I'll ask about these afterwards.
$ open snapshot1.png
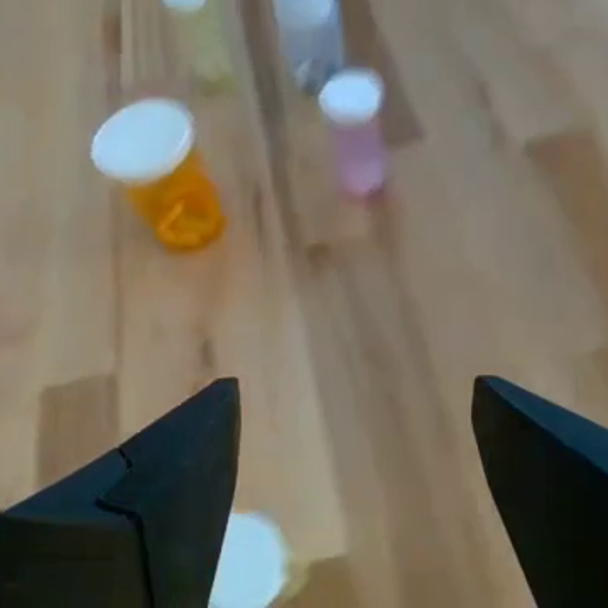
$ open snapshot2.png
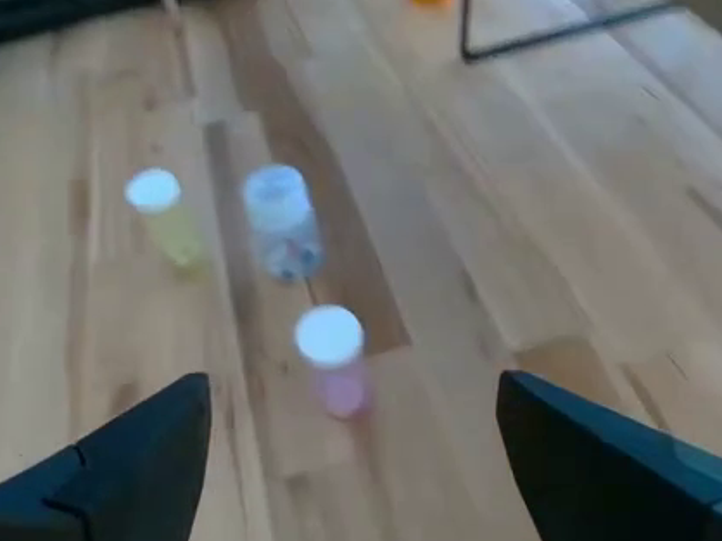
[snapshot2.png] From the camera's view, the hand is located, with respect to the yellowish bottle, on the right.
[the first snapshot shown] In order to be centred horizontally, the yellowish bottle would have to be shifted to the right.
